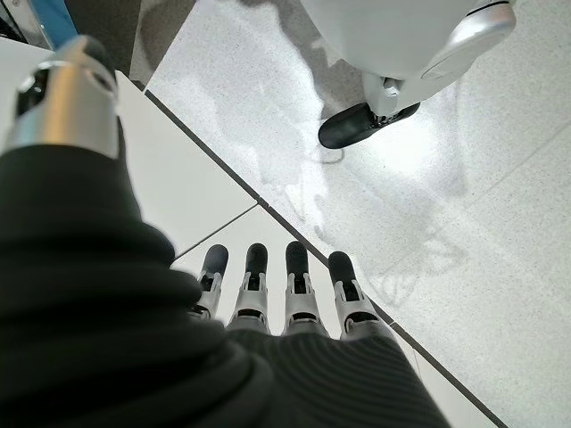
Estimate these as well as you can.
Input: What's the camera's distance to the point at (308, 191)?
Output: 58.4 centimetres
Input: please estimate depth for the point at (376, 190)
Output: 54.8 centimetres
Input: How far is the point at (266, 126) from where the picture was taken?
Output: 57.3 centimetres
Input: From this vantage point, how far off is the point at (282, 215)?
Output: 61.2 centimetres
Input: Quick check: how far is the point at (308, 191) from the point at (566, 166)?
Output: 45.4 centimetres
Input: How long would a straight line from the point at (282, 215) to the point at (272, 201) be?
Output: 4.0 centimetres
